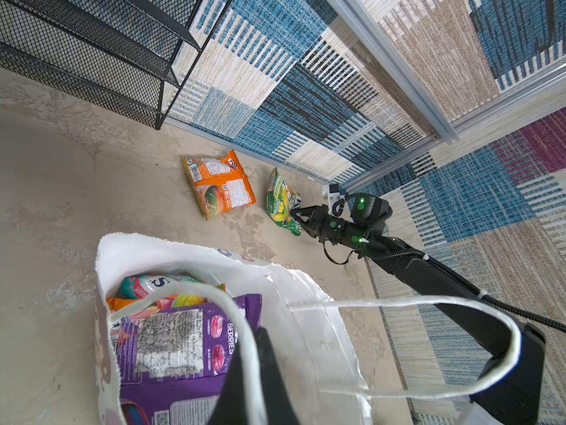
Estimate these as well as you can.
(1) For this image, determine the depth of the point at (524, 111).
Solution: 71.3 cm
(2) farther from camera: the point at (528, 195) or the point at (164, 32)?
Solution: The point at (528, 195)
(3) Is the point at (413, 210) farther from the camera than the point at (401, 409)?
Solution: Yes
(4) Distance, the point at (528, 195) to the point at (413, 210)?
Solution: 25.8 cm
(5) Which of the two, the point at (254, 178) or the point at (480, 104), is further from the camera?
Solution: The point at (480, 104)
